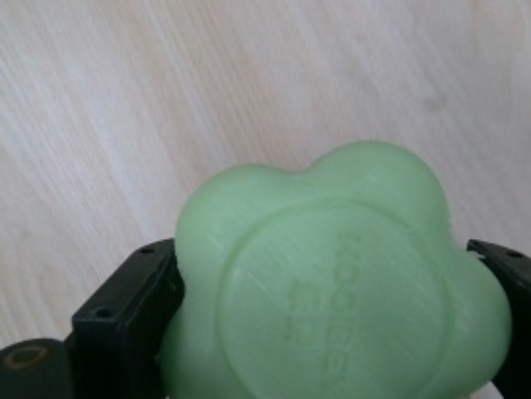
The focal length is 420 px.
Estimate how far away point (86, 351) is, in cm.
6.5
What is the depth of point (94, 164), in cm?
14.4
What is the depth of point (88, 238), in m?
0.144
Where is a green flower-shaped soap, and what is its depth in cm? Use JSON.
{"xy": [341, 327], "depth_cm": 6.8}
